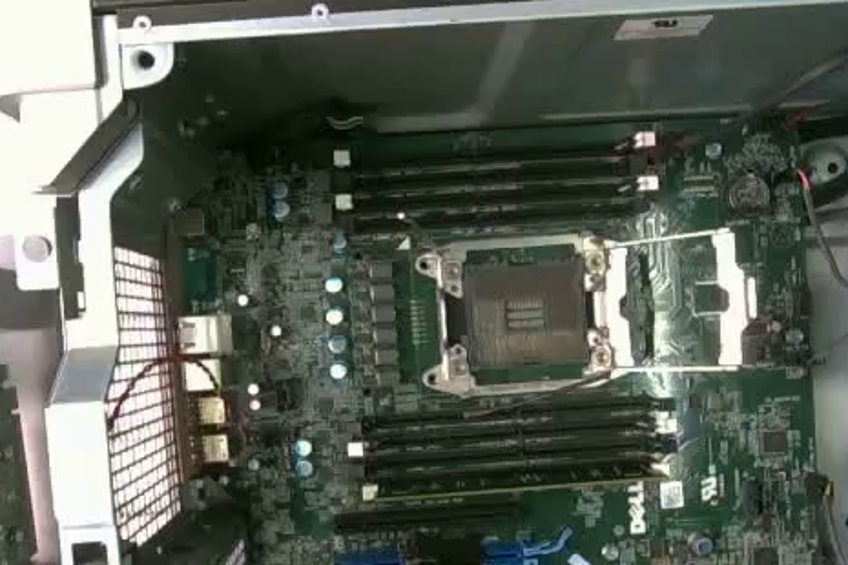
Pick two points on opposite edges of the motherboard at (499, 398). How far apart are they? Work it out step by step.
Physical size ≈ 30.6 cm
Opposite edges: (188, 405), (809, 393)
Apparent size = sqrt((809 - 188)^2 + (405 - 393)^2) = 621 px
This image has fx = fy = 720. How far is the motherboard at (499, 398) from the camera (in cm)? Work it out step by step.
Distance = focal length * physical size / apparent size = 720 * 30.6 / 621 = 35.5 cm
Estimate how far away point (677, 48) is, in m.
0.264
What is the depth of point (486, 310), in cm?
35.2
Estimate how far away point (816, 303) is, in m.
0.361
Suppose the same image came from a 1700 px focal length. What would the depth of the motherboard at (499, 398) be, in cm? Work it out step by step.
Distance = focal length * physical size / apparent size = 1700 * 30.6 / 621 = 83.8 cm
